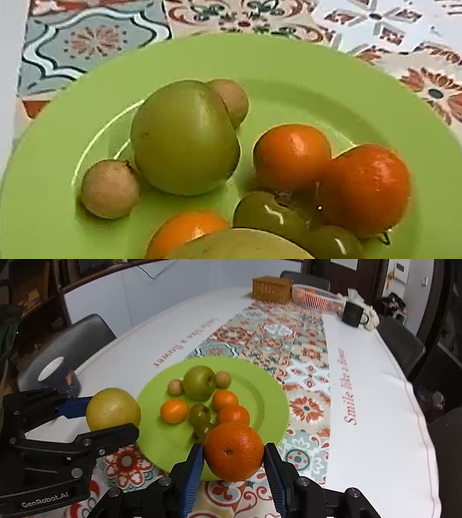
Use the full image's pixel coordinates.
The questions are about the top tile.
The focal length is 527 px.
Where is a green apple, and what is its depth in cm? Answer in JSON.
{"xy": [184, 135], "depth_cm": 21.1}
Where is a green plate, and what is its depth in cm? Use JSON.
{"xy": [70, 246], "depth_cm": 20.8}
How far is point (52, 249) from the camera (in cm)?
20.4
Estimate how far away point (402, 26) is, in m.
0.356
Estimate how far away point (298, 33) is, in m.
0.340
